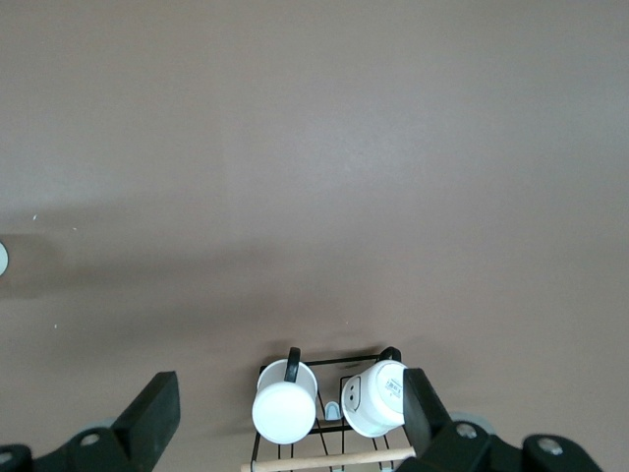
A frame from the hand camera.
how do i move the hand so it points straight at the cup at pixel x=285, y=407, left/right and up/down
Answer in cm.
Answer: Left by 2.8 cm / down by 20.8 cm
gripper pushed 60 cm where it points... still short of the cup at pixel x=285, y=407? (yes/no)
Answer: No
